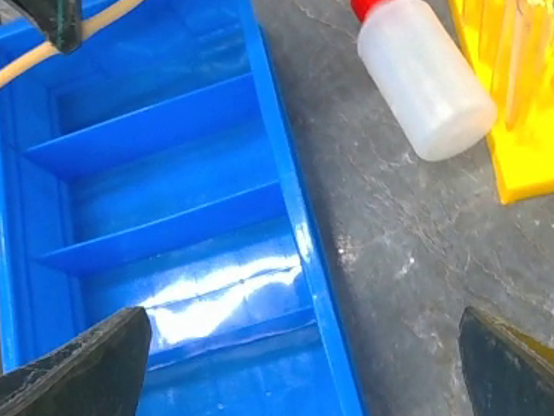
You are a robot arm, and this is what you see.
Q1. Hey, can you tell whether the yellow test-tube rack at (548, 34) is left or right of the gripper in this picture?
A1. right

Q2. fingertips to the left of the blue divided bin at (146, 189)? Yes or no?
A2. no

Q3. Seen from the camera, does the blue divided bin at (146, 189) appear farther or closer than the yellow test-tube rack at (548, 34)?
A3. farther

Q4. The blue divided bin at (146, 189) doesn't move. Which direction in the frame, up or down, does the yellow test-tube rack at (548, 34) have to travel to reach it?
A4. down

